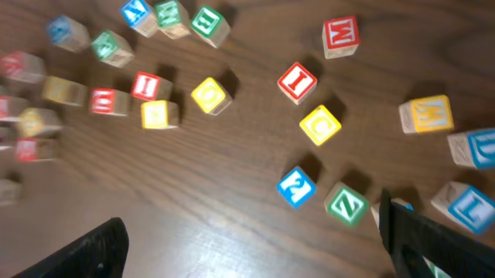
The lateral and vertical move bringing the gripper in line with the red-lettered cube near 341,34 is 9.4 centimetres to the right and 6.2 centimetres up.
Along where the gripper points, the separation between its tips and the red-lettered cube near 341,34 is 19.5 centimetres.
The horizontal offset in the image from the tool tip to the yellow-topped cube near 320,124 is 7.4 centimetres to the right.
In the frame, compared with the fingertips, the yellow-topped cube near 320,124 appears higher.
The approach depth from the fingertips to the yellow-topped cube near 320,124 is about 16.0 centimetres.
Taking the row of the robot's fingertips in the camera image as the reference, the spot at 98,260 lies below it.
